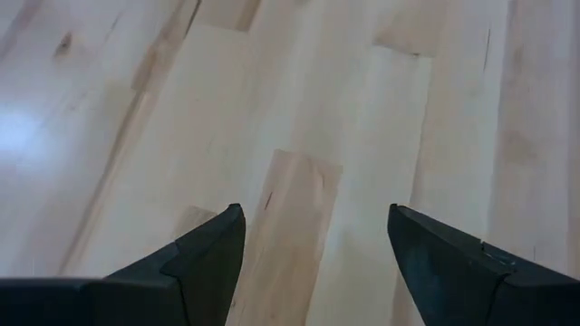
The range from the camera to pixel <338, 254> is 168 millimetres.
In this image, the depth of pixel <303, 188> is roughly 179 millimetres.
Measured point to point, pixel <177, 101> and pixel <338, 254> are 143 millimetres apart.
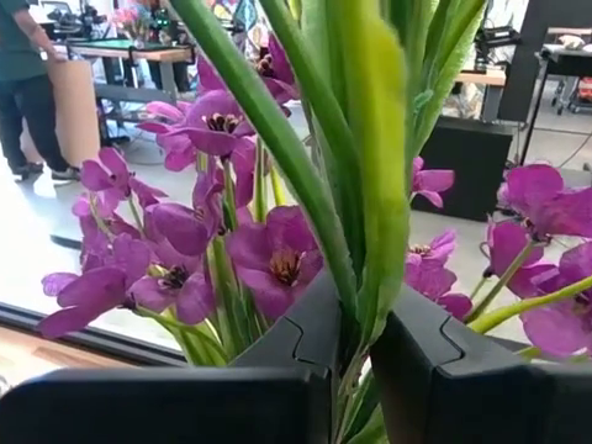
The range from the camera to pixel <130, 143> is 3643 millimetres.
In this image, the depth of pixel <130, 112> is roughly 3475 millimetres.
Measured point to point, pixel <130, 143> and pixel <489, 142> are 2954 millimetres apart.
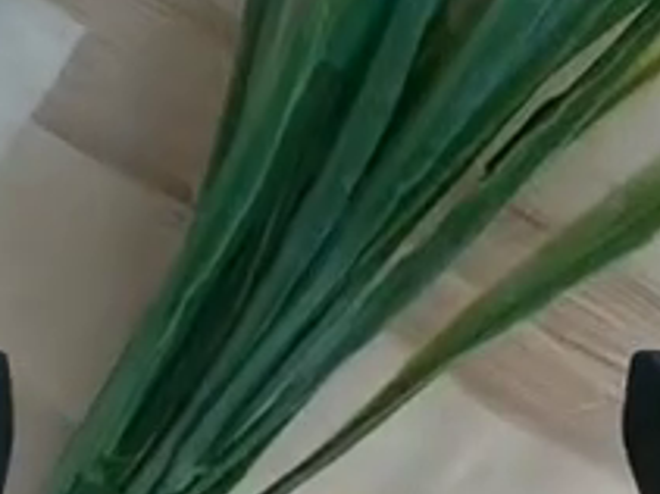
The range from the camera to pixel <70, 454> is 127 millimetres.
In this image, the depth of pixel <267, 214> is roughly 116 millimetres.
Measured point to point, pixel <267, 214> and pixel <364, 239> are 11 millimetres apart.
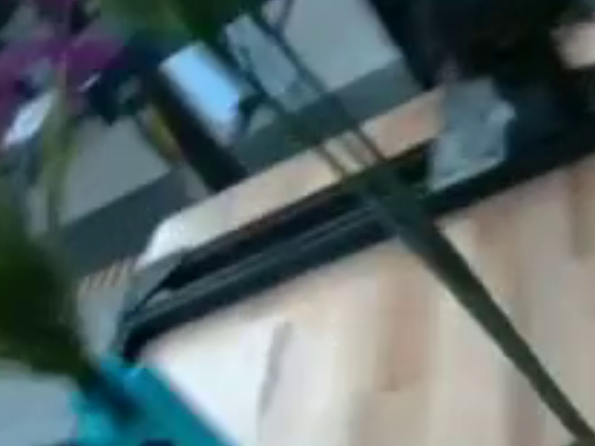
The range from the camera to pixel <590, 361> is 461 millimetres.
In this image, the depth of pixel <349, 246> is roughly 674 millimetres.
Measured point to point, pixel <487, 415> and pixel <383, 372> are 90 millimetres apart.
